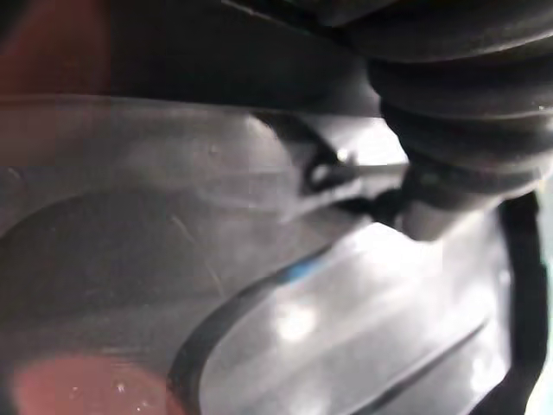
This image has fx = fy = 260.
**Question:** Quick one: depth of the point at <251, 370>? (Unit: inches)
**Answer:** 3.6 in.

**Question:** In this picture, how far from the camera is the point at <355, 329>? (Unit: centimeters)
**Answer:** 12.0 cm.

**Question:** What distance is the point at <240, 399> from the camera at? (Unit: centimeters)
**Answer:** 9.3 cm.

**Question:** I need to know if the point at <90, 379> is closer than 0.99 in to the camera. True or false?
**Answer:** False.

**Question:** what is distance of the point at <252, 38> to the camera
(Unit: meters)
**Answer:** 0.057 m.

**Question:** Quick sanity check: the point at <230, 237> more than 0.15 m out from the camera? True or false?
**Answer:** False.

